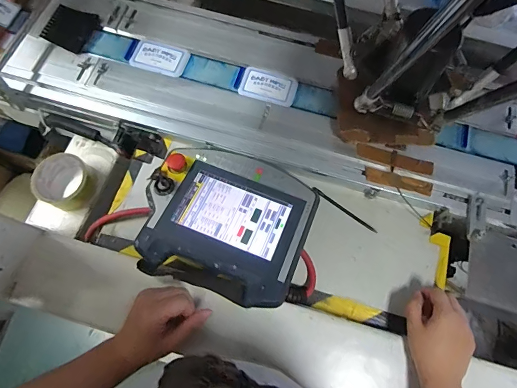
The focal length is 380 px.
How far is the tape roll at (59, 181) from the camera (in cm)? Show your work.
Edges: (30, 181), (96, 181)
Real size ≈ 11.4 cm
Size in pixels = 96 - 30 = 66 px
Distance = focal length × real size / size in pixels = 380 × 11.4 / 66 = 65.6 cm
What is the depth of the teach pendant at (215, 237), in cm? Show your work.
Edges: (146, 189), (305, 243)
Real size ≈ 24.9 cm
Size in pixels = √((305 - 146)² + (243 - 189)²) = 168 px
Distance = focal length × real size / size in pixels = 380 × 24.9 / 168 = 56.3 cm
